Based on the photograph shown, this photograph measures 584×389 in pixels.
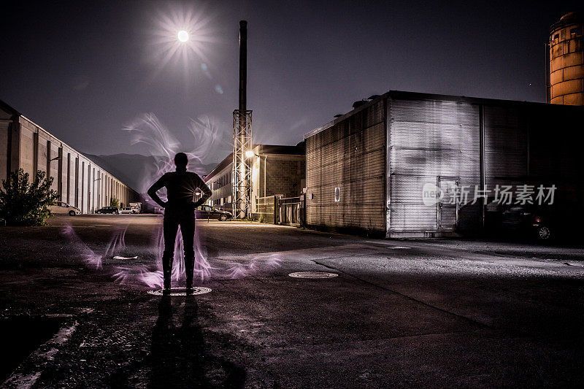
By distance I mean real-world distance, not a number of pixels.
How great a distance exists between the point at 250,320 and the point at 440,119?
16367 mm

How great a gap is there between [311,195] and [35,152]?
3718cm

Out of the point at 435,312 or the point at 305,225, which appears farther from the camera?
the point at 305,225

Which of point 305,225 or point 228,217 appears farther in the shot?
point 228,217

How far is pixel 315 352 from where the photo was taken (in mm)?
3398

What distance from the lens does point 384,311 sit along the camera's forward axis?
15.8 ft

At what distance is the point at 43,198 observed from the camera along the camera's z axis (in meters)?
24.0

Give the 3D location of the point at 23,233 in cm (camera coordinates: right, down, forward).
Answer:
(-1119, 161, 1716)

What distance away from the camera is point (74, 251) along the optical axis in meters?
10.9

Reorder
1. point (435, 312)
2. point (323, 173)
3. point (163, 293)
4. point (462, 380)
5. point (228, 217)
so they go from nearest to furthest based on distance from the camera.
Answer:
point (462, 380)
point (435, 312)
point (163, 293)
point (323, 173)
point (228, 217)

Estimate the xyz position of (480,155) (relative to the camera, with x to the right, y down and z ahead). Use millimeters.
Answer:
(8600, -1797, 18750)

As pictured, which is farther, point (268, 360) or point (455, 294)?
point (455, 294)

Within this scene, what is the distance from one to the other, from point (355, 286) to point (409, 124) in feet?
43.2

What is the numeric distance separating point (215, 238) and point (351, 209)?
24.4 ft

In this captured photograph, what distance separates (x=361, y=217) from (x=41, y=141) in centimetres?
4514

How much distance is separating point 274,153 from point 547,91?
25.7 metres

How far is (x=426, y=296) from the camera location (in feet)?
18.7

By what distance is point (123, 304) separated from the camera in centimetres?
503

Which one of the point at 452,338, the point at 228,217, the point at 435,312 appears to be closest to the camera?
the point at 452,338

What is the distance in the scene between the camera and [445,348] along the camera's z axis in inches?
139

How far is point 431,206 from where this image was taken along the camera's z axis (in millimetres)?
18094

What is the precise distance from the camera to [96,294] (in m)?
5.63

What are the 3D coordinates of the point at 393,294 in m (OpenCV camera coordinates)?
(1.43, 1.42, 5.82)
